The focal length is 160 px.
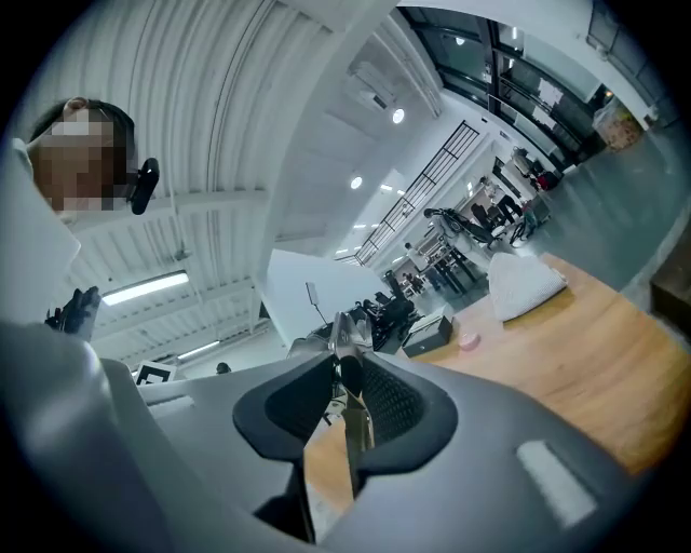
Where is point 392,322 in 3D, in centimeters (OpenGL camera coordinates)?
(105.6, -118.0, -365.8)

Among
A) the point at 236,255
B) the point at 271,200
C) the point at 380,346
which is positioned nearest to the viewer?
the point at 271,200

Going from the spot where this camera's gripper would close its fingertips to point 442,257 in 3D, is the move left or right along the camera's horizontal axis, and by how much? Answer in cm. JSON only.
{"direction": "right", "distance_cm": 155.5}

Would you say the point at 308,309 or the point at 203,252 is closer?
the point at 203,252

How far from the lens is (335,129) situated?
12.786 ft

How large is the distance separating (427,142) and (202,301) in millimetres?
7839

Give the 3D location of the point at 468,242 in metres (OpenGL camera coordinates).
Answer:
(1.793, 0.445, -2.077)

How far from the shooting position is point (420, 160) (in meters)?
5.040

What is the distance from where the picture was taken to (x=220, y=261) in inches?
83.63

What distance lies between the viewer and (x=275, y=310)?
253.6 cm

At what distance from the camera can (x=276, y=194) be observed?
1.634 m

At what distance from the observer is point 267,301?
102.96 inches

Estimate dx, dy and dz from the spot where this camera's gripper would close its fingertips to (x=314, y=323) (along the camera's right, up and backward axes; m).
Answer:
(-0.596, -0.886, -2.766)

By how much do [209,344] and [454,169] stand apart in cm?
899.7

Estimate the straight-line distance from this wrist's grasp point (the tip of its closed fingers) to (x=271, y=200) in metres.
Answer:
1.962

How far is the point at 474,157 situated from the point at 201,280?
300.56 inches

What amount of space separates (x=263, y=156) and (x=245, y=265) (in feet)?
6.068

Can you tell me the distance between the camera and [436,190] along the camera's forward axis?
498.1 cm

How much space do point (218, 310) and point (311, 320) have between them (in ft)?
7.237

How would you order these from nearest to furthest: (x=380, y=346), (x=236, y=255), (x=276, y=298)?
(x=236, y=255)
(x=276, y=298)
(x=380, y=346)

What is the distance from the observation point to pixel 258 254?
227.3 cm

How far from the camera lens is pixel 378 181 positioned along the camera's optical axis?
19.875ft

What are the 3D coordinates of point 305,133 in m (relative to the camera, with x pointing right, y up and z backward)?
(-0.398, 1.301, -1.220)

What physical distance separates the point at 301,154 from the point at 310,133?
233 mm

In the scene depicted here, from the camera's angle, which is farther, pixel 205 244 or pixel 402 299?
pixel 402 299

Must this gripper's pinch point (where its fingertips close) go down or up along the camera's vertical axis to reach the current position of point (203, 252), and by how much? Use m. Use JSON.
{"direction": "up", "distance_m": 0.326}
